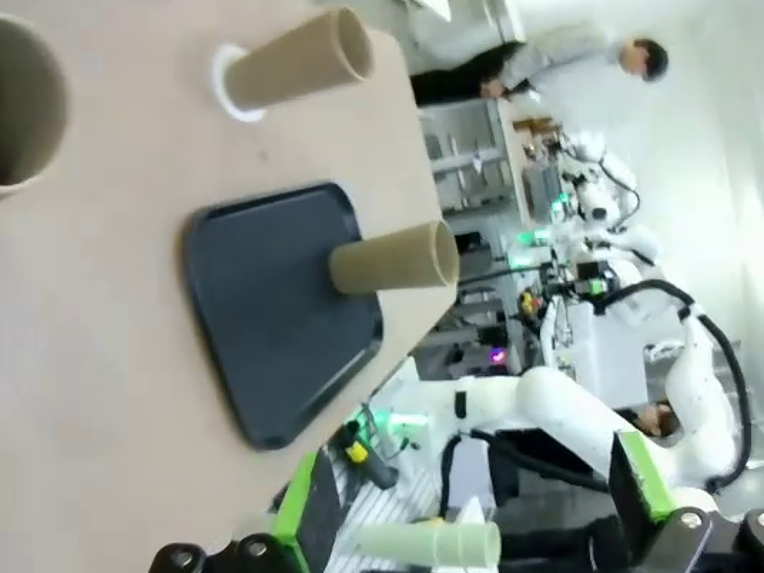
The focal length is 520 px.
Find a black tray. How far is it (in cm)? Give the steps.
Position in the image: (288, 339)
Endpoints: (257, 198), (316, 415)
Size in pixels = √((316 − 257)² + (415 − 198)²) = 225 px
True size ≈ 26.3 cm
Depth = focal length × true size ÷ size in pixels = 520 × 26.3 ÷ 225 = 60.8 cm
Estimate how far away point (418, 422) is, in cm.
102.2
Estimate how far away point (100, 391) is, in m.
0.339
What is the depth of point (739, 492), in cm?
329.0
